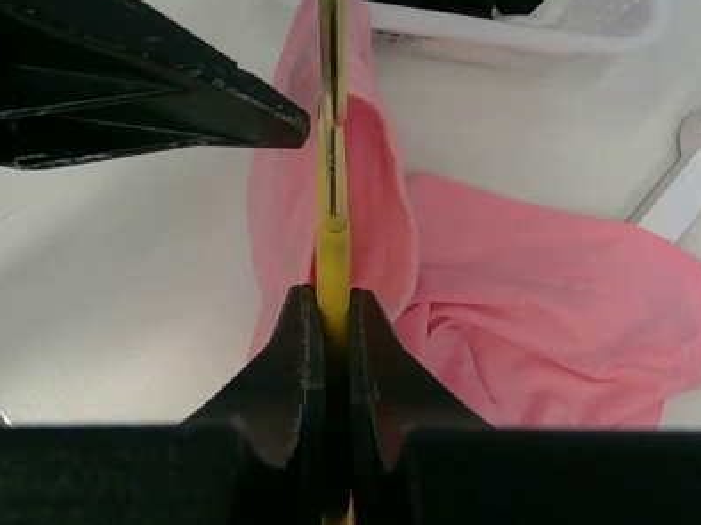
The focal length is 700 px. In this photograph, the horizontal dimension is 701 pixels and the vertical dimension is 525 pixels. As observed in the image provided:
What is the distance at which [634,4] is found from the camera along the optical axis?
44.5cm

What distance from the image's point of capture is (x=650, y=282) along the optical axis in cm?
46.7

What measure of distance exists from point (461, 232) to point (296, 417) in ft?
1.362

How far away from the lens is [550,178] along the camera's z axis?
50.5 cm

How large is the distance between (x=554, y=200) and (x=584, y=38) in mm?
126

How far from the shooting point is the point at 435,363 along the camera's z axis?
463 mm

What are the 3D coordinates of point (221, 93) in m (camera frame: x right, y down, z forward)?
(-0.030, -0.040, 0.162)

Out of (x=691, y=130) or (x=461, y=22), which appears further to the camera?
(x=691, y=130)

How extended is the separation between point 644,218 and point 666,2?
0.143 meters

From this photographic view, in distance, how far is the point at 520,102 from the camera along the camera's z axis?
516 millimetres

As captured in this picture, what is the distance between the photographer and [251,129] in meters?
0.178

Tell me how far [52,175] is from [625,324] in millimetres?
397

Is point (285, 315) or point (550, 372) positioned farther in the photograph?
point (550, 372)

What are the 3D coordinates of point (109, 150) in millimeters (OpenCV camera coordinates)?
(-63, -30, 181)

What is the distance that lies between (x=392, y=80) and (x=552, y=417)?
0.261 meters

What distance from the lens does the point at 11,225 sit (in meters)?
0.468

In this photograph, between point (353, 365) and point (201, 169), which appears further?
point (201, 169)

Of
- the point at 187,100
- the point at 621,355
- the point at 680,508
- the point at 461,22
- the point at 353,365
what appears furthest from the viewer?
the point at 621,355

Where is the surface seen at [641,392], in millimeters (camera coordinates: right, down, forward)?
(189, 84, 458)

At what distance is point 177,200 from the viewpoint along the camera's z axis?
47.9cm

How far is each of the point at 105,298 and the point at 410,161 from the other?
229 mm

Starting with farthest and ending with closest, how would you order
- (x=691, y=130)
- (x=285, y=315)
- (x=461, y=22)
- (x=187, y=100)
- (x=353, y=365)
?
(x=691, y=130)
(x=461, y=22)
(x=187, y=100)
(x=285, y=315)
(x=353, y=365)

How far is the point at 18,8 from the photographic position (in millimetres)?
123
